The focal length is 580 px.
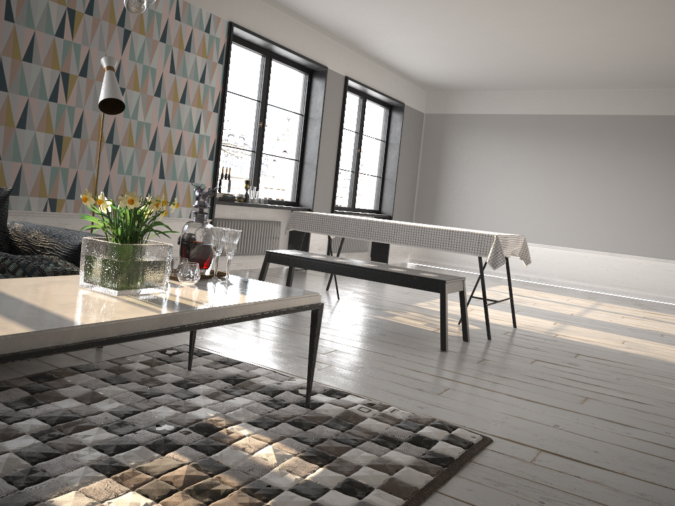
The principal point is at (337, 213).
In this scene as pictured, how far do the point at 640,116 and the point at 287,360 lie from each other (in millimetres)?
7320

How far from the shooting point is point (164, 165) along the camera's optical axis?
5.42m

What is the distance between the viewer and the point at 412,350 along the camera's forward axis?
12.3 feet

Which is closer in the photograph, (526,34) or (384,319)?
(384,319)

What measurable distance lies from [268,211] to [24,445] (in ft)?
17.9

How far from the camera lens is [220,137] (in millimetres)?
5957

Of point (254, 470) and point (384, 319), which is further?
point (384, 319)

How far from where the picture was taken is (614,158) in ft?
28.1

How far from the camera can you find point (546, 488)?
6.49 ft

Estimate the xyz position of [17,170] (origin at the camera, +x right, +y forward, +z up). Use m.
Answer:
(-2.34, 4.27, 0.31)

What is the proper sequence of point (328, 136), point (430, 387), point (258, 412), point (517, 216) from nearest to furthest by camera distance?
point (258, 412) < point (430, 387) < point (328, 136) < point (517, 216)

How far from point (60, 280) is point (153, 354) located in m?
1.02

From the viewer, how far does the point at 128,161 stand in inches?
200

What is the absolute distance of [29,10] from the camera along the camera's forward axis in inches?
167

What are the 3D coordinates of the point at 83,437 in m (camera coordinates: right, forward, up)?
(-0.85, 1.96, -0.75)

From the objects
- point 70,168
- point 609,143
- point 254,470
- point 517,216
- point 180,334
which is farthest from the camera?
point 517,216

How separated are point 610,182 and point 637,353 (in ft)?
15.7

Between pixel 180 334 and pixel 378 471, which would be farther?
pixel 180 334

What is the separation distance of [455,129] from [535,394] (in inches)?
287

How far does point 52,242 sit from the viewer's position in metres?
3.09

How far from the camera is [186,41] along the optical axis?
217 inches

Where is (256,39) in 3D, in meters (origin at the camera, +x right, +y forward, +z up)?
(-0.89, 6.39, 1.90)

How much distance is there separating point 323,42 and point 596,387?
5.40 m
